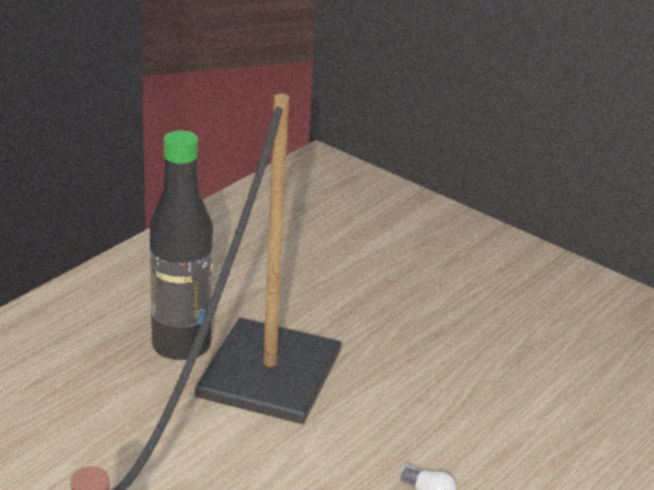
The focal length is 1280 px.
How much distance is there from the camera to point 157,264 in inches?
47.40

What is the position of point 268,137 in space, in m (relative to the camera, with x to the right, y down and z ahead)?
(-0.049, -0.091, 1.074)

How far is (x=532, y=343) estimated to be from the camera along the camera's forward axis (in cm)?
131.4

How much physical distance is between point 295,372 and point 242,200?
1.127 feet

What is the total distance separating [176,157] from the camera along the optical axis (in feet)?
3.773

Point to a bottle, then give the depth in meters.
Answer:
[180,254], 1.189 meters

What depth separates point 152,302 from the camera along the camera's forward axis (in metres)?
1.238

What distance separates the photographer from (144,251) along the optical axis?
1.414 metres

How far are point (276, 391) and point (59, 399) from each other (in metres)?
0.203

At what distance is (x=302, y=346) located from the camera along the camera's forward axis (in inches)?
49.72

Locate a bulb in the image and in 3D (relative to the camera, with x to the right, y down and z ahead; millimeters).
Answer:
(429,484), at (87, 204, 1100)

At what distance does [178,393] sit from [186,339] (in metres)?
0.271

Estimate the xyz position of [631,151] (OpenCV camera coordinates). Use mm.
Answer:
(321, -99, 1359)

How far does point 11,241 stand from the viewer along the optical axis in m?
1.777

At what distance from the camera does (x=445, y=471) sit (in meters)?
1.148

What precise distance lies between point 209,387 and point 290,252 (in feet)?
0.881
